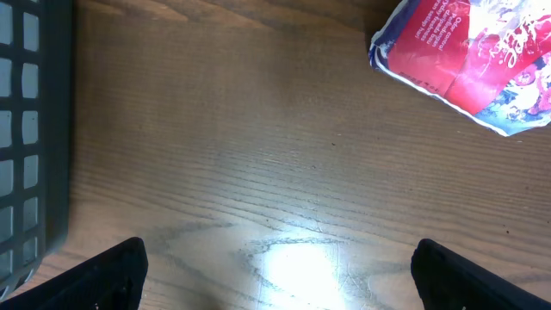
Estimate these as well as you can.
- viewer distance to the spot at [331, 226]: 26.3 cm
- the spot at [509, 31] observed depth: 17.1 cm
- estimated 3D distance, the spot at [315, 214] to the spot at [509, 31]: 19.4 cm
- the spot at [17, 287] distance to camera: 22.8 cm
